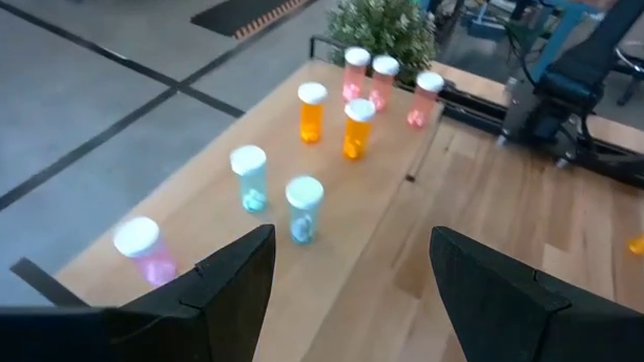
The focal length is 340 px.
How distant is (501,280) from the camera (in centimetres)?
7.2

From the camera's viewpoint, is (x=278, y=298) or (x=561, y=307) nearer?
(x=561, y=307)

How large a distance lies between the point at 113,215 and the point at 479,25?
228.5 cm

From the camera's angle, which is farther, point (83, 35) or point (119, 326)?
point (83, 35)

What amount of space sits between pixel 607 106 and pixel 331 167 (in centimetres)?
253.5

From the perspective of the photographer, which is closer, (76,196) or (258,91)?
(76,196)

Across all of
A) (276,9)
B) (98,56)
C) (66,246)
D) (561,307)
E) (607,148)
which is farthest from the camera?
(276,9)

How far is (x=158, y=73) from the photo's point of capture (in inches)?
83.13

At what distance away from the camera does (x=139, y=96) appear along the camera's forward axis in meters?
1.96

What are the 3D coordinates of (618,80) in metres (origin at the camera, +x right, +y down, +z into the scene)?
(2.063, -0.702, 2.306)

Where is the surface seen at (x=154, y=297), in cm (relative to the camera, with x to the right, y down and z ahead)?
(-3.0, 2.1, 6.1)

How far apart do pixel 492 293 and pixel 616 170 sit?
671 mm

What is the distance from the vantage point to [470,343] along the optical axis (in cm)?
8.4

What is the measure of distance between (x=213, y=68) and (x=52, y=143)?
969mm

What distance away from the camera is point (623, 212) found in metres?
0.52

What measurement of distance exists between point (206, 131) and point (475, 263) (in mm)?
1868

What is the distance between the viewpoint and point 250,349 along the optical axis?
0.08 m

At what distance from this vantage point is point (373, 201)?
0.32 metres

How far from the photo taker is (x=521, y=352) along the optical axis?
66mm

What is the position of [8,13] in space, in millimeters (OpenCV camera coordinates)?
(-2207, -1185, 2439)

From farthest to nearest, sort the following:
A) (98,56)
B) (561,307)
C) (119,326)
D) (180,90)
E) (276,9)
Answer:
1. (276,9)
2. (98,56)
3. (180,90)
4. (561,307)
5. (119,326)

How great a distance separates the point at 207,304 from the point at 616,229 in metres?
0.64

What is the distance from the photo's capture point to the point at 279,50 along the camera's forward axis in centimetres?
236.5
